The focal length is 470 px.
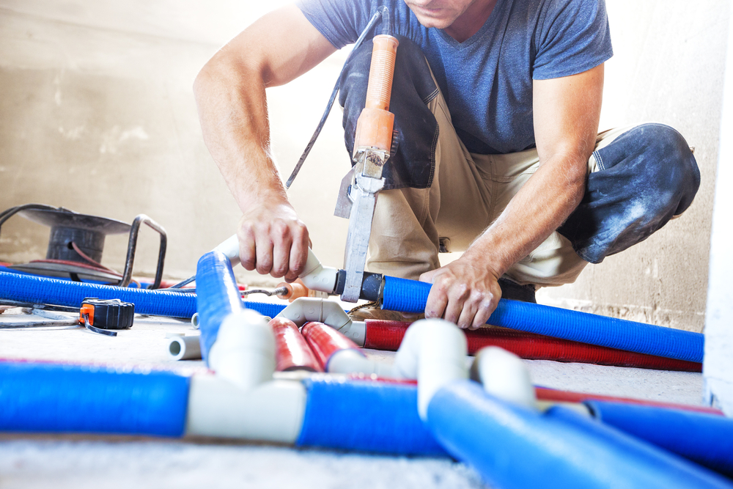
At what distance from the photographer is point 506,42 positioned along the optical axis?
141 cm

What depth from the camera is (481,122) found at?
1.55 m

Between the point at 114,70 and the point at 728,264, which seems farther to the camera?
the point at 114,70

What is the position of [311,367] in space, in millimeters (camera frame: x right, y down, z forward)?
(-74, 164, 629)

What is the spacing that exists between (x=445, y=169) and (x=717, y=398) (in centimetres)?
113

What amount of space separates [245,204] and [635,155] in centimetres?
104

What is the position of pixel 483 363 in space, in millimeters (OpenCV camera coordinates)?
(110, 112, 445)

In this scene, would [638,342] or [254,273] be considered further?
[254,273]

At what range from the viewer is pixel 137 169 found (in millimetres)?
4426

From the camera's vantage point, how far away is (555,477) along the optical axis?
289mm

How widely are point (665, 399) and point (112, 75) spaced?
5.07 m

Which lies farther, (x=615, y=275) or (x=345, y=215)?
(x=615, y=275)

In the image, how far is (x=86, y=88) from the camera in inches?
175

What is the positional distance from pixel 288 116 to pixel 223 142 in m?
3.76

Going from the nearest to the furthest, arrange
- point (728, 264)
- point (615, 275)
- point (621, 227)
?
point (728, 264), point (621, 227), point (615, 275)

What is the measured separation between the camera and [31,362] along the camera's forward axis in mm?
415

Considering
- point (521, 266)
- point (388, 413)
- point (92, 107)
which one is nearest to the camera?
point (388, 413)

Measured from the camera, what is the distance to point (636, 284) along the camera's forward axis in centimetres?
210

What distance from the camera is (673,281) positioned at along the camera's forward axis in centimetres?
184

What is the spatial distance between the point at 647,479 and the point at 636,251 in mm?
2138

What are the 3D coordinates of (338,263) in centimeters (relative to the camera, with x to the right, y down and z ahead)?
(-28, 19, 467)

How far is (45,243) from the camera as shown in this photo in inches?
163

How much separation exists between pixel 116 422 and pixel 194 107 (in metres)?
4.65
